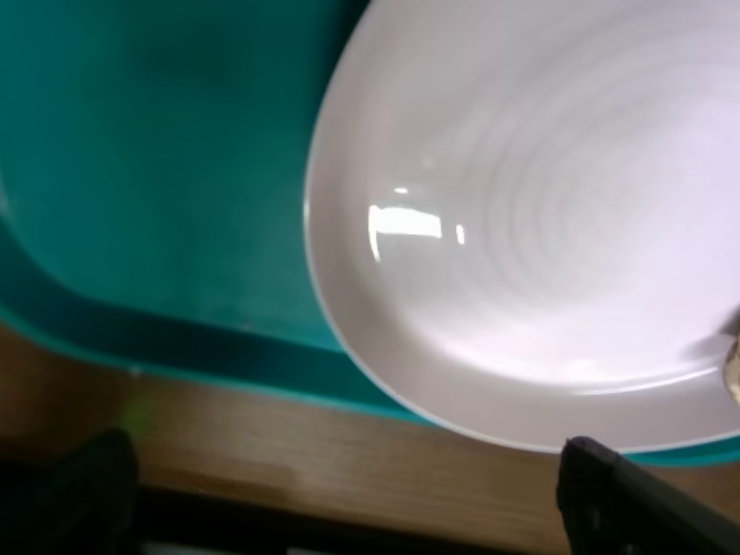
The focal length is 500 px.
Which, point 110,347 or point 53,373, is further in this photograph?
point 53,373

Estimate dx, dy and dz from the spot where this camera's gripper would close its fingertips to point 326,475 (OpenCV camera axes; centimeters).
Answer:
(-1.6, 6.2, 14.7)

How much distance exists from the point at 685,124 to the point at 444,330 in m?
0.089

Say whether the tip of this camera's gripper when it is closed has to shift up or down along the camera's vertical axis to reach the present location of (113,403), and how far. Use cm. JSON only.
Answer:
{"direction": "down", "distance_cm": 2.1}

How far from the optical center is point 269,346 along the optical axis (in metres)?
0.184

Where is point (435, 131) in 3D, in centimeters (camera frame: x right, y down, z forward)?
(1.7, -3.7, 12.9)

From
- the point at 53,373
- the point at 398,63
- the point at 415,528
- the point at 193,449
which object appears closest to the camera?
the point at 398,63

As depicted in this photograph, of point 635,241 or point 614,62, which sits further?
point 635,241

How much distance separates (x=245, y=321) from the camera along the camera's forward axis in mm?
179

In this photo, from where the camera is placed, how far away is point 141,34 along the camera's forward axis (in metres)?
0.120

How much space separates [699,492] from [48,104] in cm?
30.4

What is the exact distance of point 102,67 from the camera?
125mm

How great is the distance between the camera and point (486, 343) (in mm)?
175

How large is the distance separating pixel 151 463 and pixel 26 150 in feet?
0.542

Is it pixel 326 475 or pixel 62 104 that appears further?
pixel 326 475

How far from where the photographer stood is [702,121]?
0.126 metres

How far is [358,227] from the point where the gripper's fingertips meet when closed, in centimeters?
6.9

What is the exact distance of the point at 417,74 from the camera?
11.9 cm

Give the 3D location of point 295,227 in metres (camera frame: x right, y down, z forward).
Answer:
(-0.023, -0.015, 0.153)

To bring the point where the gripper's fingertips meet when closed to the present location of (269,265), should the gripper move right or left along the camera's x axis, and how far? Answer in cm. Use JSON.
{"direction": "left", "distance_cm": 2.8}

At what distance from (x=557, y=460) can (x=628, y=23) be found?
177 mm

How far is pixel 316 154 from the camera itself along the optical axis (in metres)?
0.117

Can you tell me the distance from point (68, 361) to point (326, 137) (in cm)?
15.5

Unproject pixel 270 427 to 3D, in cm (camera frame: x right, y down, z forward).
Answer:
(-4.4, 6.7, 22.0)

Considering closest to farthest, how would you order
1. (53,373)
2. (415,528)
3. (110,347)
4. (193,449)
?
(110,347)
(53,373)
(193,449)
(415,528)

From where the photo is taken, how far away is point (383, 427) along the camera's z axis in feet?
0.711

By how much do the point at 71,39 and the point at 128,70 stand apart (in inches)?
0.57
